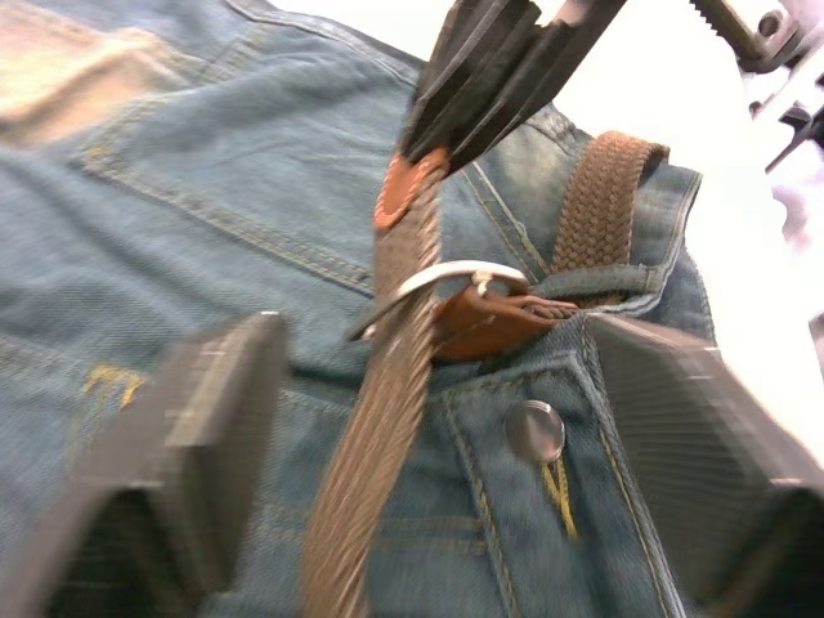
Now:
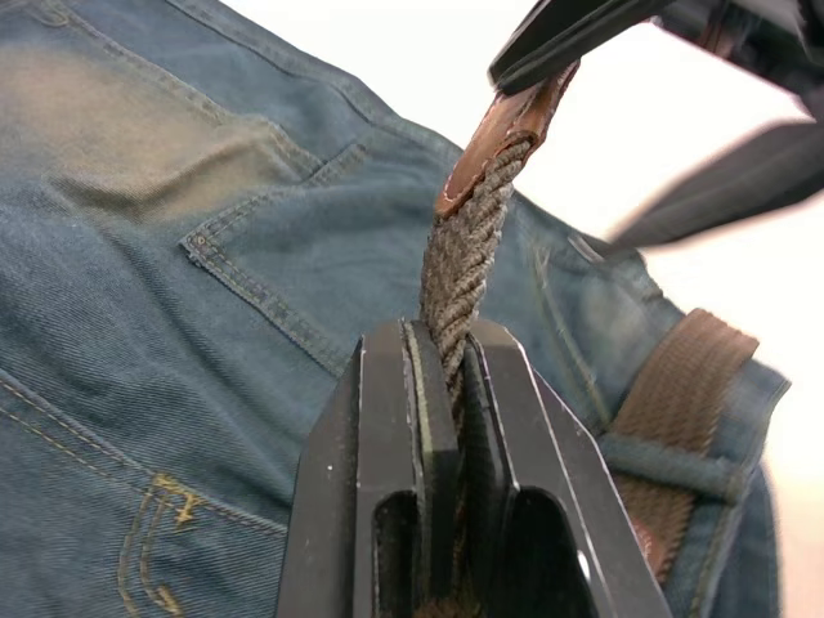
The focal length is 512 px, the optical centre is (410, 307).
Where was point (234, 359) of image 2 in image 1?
[155, 252]
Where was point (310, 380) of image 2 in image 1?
[238, 258]
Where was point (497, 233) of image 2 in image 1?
moved
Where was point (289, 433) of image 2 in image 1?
[224, 305]
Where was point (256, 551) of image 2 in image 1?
hidden
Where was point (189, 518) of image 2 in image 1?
[134, 399]
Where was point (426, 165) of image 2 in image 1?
[318, 47]
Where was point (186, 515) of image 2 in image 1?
[130, 397]
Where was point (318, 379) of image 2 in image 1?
[246, 256]
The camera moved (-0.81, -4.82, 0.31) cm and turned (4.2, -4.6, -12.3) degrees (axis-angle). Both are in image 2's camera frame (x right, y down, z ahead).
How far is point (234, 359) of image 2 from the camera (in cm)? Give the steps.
Same point in image 1: (155, 252)
Lens distortion: small
Corrected for the turn = (155, 252) rotated by (-4.2, 4.6, 12.3) degrees = (219, 244)
Disparity in y = 244 − 359 = -115 px
Pixels from centre = 244 − 307 = -63 px
Depth = (focal length × move down − pixels from centre × move ahead) / disparity = (512 × (-4.82) − (-63) × 0.31) / (-115) = (-2467.84 − (-19.53)) / (-115) = -2448.31 / (-115) = 21.3 cm
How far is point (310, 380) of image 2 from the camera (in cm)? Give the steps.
Same point in image 1: (238, 258)
Lens distortion: small
Corrected for the turn = (238, 258) rotated by (-4.2, 4.6, 12.3) degrees = (293, 266)
Disparity in y = 266 − 380 = -114 px
Pixels from centre = 266 − 307 = -41 px
Depth = (focal length × move down − pixels from centre × move ahead) / disparity = (512 × (-4.82) − (-41) × 0.31) / (-114) = (-2467.84 − (-12.71)) / (-114) = -2455.13 / (-114) = 21.5 cm
